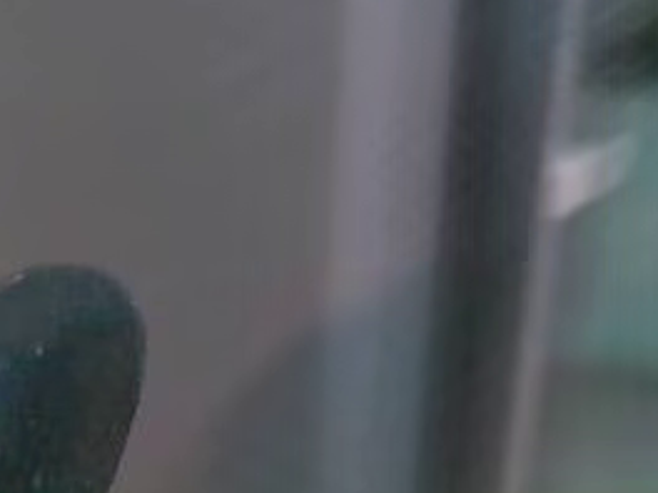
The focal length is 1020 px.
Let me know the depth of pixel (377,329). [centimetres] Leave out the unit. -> 18.8
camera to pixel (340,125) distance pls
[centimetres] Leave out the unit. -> 17.4
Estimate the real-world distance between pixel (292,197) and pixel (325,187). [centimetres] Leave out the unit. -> 0.6
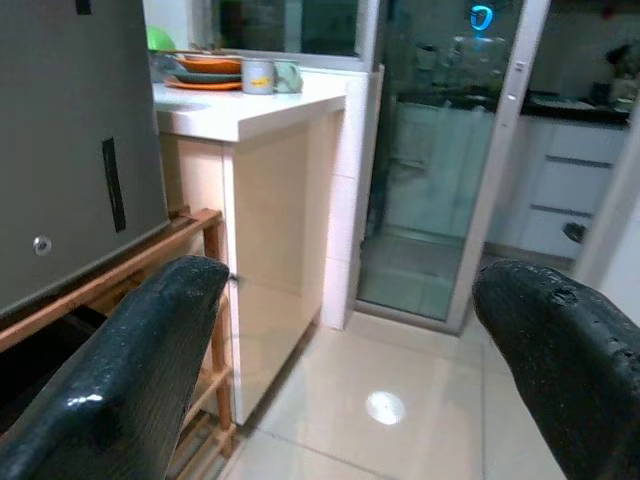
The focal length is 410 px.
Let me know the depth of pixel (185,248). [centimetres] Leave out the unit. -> 74.2
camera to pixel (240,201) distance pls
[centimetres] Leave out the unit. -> 71.0
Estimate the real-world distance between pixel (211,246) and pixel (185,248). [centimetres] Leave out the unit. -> 6.1
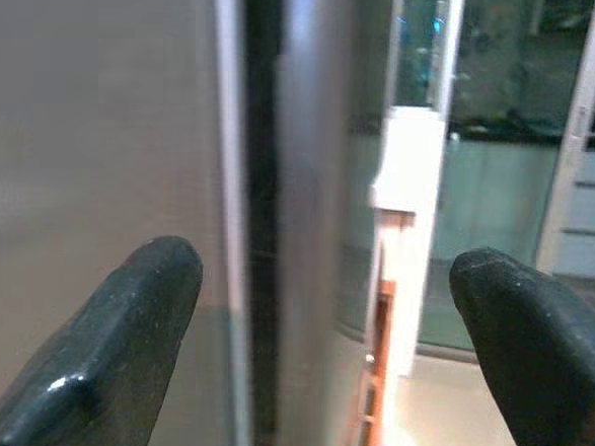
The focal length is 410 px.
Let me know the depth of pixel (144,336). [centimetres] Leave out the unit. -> 6.6
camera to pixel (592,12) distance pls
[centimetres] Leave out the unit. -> 99.7
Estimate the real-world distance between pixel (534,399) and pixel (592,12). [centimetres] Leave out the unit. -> 127.2
